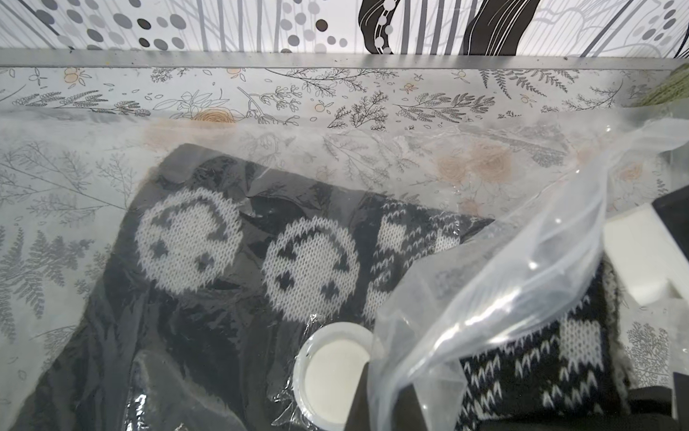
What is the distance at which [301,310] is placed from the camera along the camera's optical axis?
8.47 inches

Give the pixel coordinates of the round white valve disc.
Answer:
[331,378]

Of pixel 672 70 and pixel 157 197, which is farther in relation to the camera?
pixel 672 70

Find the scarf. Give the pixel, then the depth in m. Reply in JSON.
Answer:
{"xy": [227, 260], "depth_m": 0.234}

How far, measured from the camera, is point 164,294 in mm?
233

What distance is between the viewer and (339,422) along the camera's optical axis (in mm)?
181

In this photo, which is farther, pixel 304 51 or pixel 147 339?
pixel 304 51

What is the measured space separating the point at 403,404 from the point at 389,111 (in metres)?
0.271

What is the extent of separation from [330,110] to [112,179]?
189 millimetres

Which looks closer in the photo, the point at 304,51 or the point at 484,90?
the point at 484,90

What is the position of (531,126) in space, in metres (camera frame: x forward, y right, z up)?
(0.304, 0.197, 0.087)

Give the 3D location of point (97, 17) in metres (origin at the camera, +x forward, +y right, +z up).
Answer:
(0.314, -0.230, 0.176)

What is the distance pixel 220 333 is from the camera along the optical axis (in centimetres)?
21.6

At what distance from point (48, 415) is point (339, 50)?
358 millimetres

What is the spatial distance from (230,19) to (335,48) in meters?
0.108

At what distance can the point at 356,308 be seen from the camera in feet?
0.706

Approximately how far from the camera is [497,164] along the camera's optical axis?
0.944 feet

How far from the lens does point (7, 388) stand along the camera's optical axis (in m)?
0.228

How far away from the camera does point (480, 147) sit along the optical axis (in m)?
0.294
